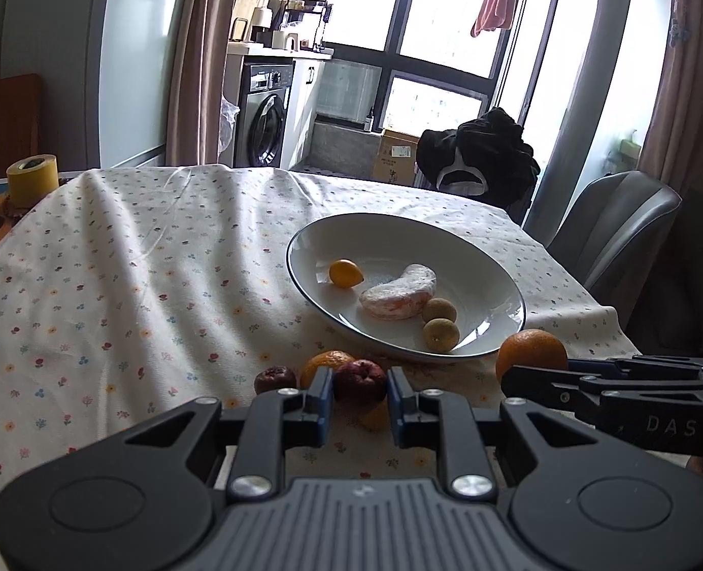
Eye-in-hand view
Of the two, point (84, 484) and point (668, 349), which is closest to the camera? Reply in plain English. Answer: Point (84, 484) is closest.
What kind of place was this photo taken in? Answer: Inside a home
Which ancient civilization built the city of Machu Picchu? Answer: The Inca
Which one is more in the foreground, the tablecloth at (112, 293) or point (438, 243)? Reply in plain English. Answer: The tablecloth at (112, 293) is closer.
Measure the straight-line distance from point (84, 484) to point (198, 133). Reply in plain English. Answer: roughly 131.2 centimeters
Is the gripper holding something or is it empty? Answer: Holding something
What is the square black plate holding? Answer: The plate is round and white, not square and black
